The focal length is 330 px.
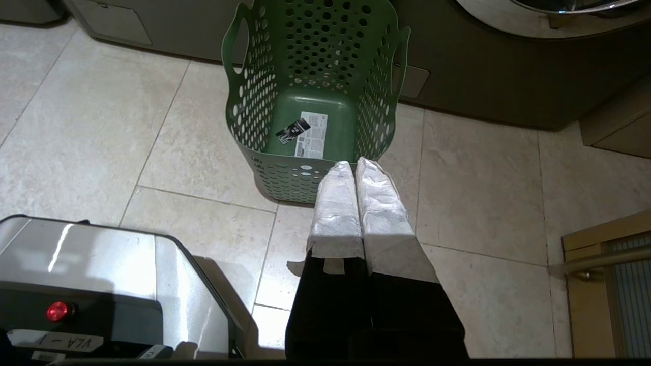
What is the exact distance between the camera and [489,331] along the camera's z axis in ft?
2.42

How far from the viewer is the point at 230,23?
2.582 feet

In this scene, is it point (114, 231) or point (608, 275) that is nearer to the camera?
point (114, 231)

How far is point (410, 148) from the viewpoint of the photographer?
894 millimetres

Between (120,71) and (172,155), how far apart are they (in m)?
0.31

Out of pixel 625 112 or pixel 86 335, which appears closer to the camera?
pixel 86 335

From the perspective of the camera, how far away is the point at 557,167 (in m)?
0.91

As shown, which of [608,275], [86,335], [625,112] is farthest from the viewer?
[625,112]

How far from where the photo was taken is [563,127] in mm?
913

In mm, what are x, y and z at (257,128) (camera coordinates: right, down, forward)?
(-152, -118, 735)

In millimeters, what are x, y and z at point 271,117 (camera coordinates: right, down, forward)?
(-143, -167, 862)

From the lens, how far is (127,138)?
825 millimetres

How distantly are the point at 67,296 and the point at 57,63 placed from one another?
2.465 feet

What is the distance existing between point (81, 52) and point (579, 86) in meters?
1.29

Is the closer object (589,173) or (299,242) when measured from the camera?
(299,242)

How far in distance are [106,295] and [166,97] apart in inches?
23.06

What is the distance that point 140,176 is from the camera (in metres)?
0.79

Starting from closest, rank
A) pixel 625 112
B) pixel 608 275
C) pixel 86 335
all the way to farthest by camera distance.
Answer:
pixel 86 335 → pixel 608 275 → pixel 625 112

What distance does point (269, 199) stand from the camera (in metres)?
0.80

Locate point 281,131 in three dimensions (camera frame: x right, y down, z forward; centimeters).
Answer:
(-11.7, -12.9, 86.8)

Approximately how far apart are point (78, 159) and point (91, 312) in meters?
0.50

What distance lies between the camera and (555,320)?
2.509 feet

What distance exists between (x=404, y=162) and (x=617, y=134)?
579 millimetres
